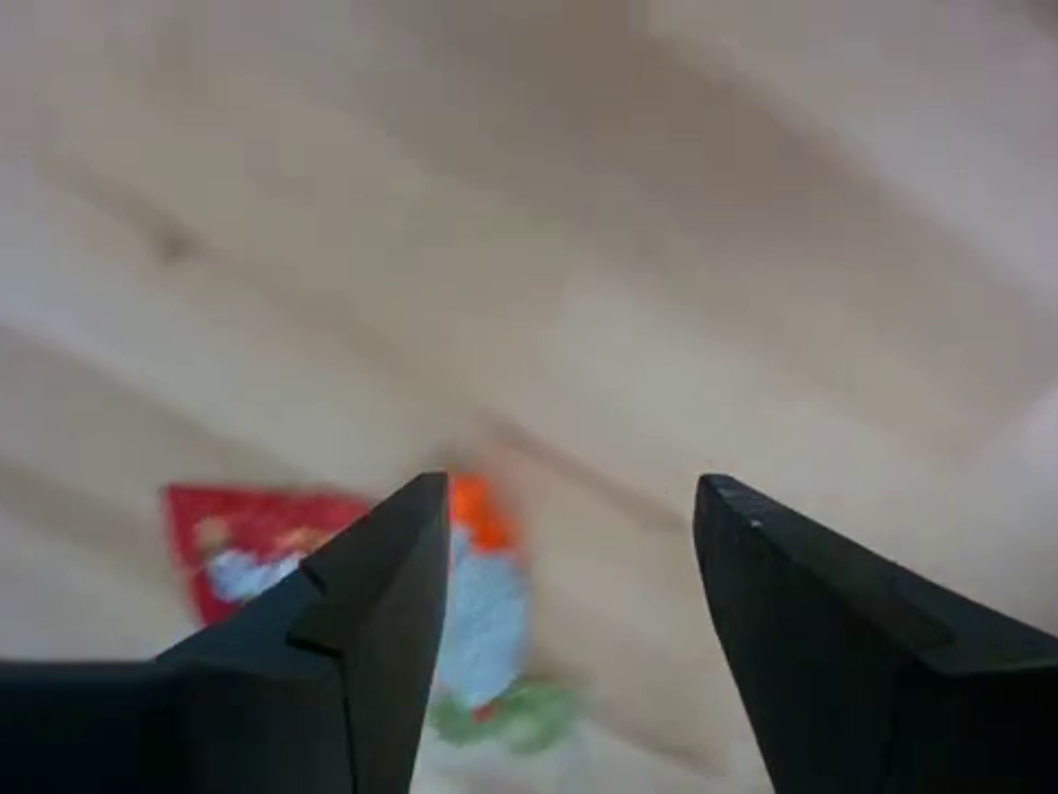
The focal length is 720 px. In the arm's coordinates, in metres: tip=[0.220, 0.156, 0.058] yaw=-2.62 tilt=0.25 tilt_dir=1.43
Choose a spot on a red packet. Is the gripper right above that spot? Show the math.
Red packet: pixel (245, 530)
Spot straight below the gripper: (612, 328)
Offset right in the picture ≈ -0.096 m
Offset up in the picture ≈ -0.063 m
Picture right, in the arm's axes = (cos(yaw), sin(yaw)) = (cos(-2.62), sin(-2.62)) = (-0.867, -0.498)
Picture up, in the arm's axes = (-sin(yaw), cos(yaw)) = (0.498, -0.867)
Move = offset right * picture right + offset up * picture up = -0.096 * (-0.867, -0.498) + (-0.063) * (0.498, -0.867) = (0.052, 0.102) m
New position = tip + move = (0.220, 0.156) + (0.052, 0.102) = (0.272, 0.258) m
Distance to move = sqrt(0.052^2 + 0.102^2) = 0.114 m
Lined up (within 0.02 m)? 0.114 >= 0.02, so no
